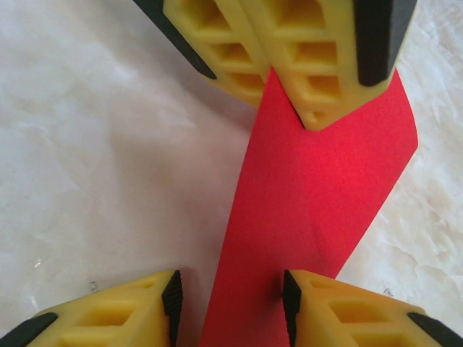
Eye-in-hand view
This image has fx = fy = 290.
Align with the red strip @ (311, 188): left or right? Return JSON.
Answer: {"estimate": "right"}
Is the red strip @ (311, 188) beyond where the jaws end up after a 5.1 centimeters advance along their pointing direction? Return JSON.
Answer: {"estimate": false}
